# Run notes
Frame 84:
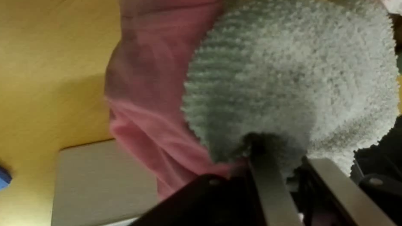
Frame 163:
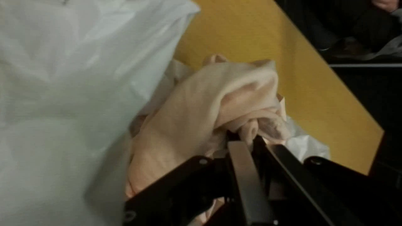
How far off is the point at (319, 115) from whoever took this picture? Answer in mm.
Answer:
513 millimeters.
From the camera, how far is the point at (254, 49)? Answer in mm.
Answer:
371 millimeters.
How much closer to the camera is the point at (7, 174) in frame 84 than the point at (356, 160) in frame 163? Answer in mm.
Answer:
105 millimeters.
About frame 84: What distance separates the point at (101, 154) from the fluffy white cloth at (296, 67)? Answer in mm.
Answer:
461 millimeters.
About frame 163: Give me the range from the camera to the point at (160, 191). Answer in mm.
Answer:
94 millimeters.
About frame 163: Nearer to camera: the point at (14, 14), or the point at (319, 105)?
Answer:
The point at (14, 14).
